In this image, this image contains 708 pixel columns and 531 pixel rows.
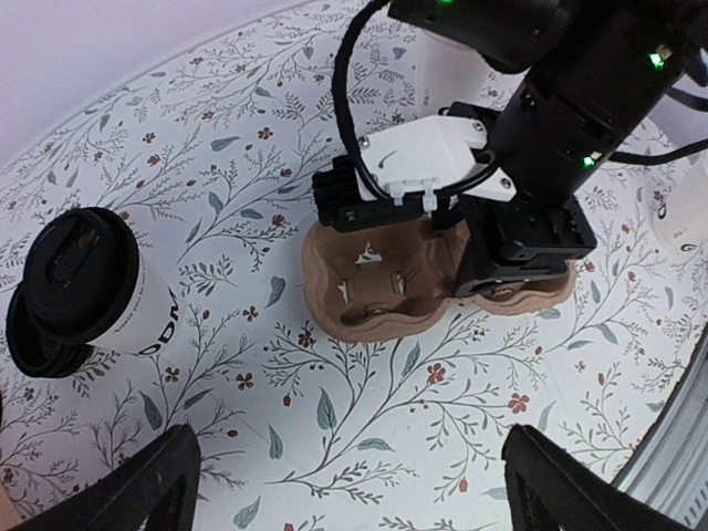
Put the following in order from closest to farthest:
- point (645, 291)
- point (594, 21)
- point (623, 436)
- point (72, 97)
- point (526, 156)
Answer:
point (594, 21) → point (526, 156) → point (623, 436) → point (645, 291) → point (72, 97)

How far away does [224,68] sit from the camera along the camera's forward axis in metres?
0.427

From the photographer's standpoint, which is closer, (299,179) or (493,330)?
(493,330)

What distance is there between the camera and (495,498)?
23.3 centimetres

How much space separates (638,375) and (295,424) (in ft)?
1.016

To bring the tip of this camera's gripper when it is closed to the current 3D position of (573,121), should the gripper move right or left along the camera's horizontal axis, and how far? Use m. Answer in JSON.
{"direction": "right", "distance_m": 0.095}

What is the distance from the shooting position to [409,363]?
0.917ft

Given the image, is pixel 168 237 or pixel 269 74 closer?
pixel 168 237

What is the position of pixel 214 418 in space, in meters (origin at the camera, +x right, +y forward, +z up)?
(-0.104, 0.258, -0.121)

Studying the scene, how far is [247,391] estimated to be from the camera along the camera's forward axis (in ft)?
0.880

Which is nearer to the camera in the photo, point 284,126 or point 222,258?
point 222,258

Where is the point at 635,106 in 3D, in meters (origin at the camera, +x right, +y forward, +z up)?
(0.116, 0.115, 0.063)

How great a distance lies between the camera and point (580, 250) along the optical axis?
174 mm

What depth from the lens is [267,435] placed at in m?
0.255

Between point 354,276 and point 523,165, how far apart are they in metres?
0.174

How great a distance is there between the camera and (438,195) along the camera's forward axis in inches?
6.37

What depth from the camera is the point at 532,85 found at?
0.145 meters

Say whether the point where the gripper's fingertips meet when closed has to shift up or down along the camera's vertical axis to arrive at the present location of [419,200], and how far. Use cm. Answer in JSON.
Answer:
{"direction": "up", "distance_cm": 7.9}

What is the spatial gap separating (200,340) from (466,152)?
240 millimetres

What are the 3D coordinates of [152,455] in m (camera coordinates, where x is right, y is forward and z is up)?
(-0.047, 0.072, -0.046)

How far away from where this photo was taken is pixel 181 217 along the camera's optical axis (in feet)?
1.088

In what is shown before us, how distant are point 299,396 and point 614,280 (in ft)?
1.025

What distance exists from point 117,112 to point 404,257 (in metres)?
0.404

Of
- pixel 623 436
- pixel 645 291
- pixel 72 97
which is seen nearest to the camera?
pixel 623 436

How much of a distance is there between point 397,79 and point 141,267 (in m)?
0.357

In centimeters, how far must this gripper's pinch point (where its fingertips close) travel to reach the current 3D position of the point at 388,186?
11.0

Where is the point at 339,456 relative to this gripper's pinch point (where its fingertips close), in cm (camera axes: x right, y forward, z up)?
(-0.9, 15.6, -9.1)
